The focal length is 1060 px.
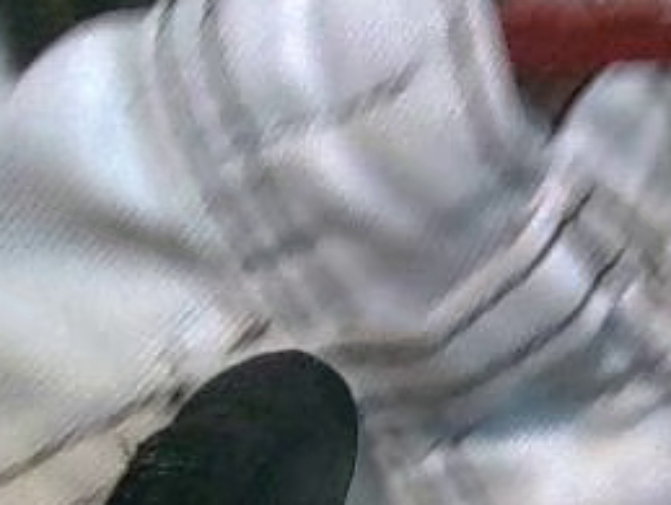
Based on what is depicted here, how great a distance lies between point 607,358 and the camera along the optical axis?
12.0 centimetres

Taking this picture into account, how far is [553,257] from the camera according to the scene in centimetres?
11.4

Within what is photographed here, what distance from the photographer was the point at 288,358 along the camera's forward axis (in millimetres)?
105

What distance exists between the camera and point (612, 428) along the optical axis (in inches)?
4.78

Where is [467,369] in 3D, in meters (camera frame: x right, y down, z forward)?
(0.015, 0.013, 0.118)

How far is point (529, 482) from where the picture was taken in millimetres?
118

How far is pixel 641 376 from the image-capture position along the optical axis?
0.124m

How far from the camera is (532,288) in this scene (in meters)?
0.114

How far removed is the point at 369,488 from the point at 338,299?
0.023 metres

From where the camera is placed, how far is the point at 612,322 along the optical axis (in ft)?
0.389

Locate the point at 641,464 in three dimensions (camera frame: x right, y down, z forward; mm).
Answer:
(35, 25, 117)

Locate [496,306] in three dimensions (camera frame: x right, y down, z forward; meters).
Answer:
(0.018, 0.006, 0.115)

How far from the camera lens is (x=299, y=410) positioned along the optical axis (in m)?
0.089
